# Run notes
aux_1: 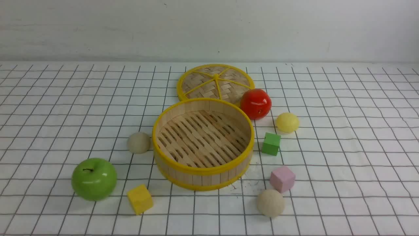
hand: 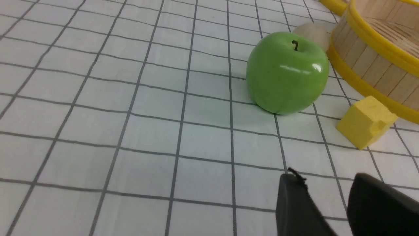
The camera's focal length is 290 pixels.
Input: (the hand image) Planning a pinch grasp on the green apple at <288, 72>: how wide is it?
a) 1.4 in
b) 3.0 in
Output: b
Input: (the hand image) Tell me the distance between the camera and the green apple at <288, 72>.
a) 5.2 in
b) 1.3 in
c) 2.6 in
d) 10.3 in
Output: d
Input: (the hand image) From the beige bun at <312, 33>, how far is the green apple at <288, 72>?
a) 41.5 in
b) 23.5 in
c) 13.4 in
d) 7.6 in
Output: d
